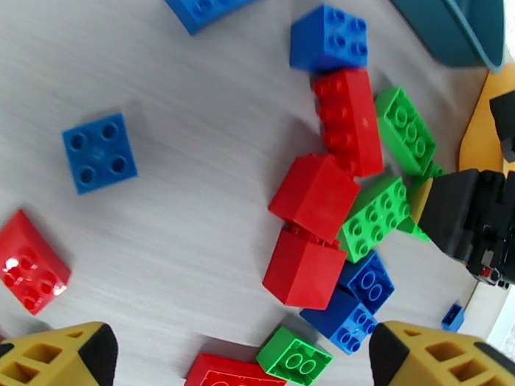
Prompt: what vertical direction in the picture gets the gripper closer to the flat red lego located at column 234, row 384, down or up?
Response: Down.

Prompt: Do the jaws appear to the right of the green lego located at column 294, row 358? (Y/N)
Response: N.

